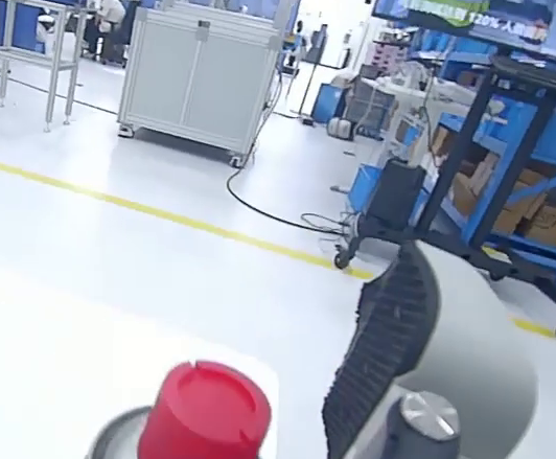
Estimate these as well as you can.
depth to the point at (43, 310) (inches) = 17.1
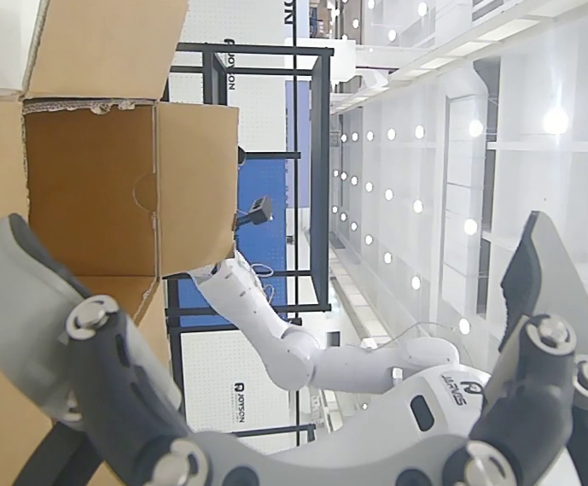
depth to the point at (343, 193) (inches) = 318.0
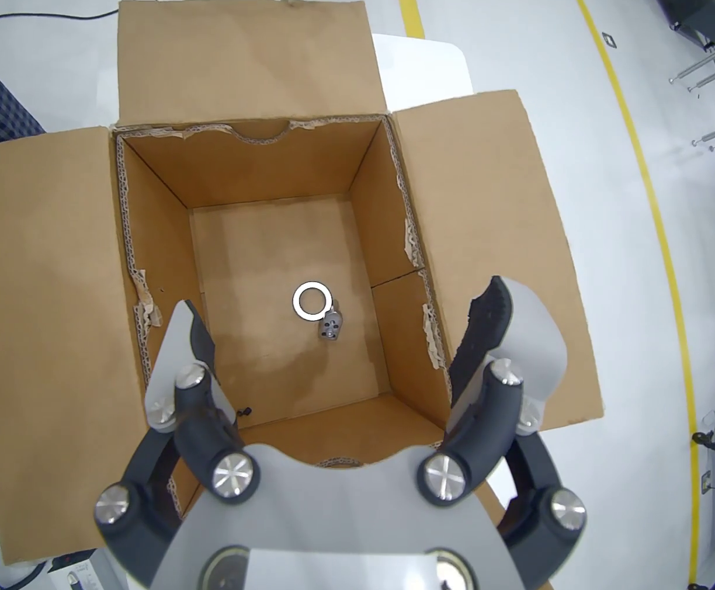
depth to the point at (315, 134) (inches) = 10.1
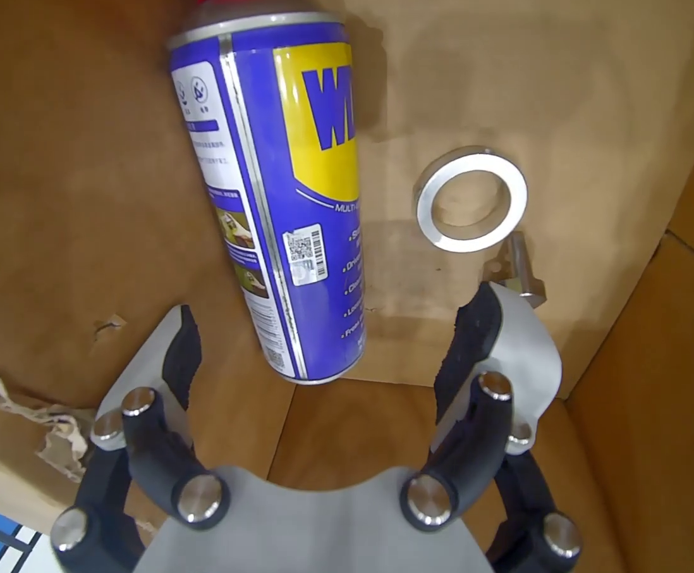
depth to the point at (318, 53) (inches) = 3.4
